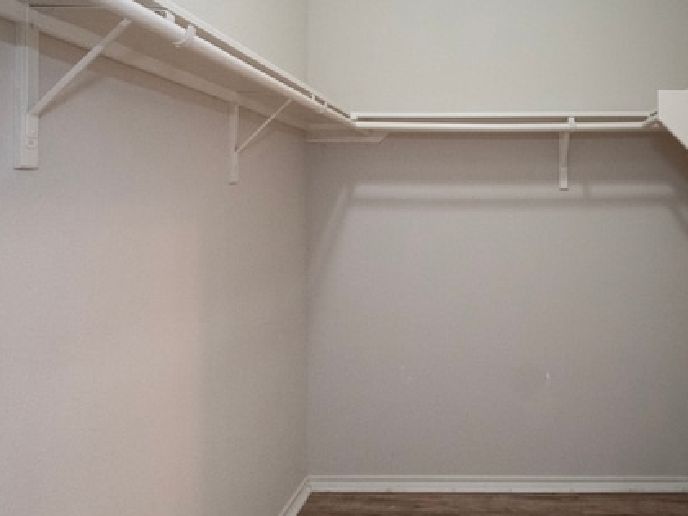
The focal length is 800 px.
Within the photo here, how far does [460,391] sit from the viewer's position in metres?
3.55

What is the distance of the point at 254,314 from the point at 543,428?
5.18 feet

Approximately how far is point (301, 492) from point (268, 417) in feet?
2.25

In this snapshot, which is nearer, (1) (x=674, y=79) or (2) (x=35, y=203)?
(2) (x=35, y=203)

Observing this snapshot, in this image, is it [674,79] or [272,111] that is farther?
[674,79]

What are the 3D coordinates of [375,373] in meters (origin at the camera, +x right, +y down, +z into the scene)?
(0.13, 0.51, 3.55)

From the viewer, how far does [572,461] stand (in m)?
3.56

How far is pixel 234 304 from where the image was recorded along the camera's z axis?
2412 mm

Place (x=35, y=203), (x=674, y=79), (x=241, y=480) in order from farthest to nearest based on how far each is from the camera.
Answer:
(x=674, y=79), (x=241, y=480), (x=35, y=203)

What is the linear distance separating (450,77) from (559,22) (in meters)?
0.51

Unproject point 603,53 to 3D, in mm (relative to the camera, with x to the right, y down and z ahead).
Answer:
(1094, -869, 3495)

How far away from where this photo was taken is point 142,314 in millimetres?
1732

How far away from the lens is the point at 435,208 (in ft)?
11.6

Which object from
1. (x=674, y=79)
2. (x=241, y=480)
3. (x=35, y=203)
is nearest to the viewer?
(x=35, y=203)

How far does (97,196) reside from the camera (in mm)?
1531

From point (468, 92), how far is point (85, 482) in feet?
8.35

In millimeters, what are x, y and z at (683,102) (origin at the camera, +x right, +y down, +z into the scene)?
(1091, -503, 2684)

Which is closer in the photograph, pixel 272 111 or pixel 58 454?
pixel 58 454

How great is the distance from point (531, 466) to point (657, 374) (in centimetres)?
66

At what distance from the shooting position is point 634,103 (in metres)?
3.49

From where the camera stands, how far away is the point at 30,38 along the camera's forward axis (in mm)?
1273

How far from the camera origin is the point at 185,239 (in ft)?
6.56

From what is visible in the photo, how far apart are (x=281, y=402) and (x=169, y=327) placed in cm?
125
